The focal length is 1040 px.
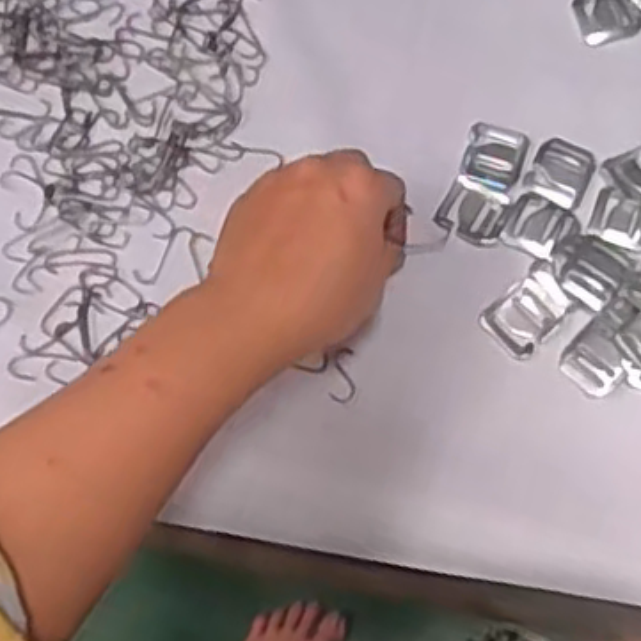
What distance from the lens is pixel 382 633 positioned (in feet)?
3.964

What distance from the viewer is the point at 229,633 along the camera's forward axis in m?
1.198

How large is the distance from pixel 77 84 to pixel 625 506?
1.146ft

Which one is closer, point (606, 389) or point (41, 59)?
point (606, 389)

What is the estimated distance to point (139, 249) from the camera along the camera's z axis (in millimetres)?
521

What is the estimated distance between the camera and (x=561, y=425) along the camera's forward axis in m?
0.491

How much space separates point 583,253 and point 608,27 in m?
0.137

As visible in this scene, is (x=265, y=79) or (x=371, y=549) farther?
(x=265, y=79)

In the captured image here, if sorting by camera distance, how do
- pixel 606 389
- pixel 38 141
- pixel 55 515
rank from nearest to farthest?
1. pixel 55 515
2. pixel 606 389
3. pixel 38 141

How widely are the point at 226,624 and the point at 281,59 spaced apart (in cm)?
81.5

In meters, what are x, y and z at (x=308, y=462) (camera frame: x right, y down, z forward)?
(-0.005, 0.067, 0.490)

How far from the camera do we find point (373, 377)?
498 mm

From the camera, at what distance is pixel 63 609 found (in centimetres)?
36.3

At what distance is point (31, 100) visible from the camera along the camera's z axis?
548mm

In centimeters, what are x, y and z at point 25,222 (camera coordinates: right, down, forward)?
(-14.6, -4.9, 52.6)

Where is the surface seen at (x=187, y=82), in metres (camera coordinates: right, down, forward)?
(-0.069, -0.124, 0.546)

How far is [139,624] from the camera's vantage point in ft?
3.876

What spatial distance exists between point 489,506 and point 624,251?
0.471 feet

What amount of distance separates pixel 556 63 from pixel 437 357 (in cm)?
17.7

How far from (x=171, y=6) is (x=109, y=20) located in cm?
3.4

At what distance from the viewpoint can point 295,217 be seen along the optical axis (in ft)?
1.372

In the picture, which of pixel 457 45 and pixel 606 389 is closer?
pixel 606 389

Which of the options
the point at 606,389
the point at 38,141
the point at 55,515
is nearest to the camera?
the point at 55,515
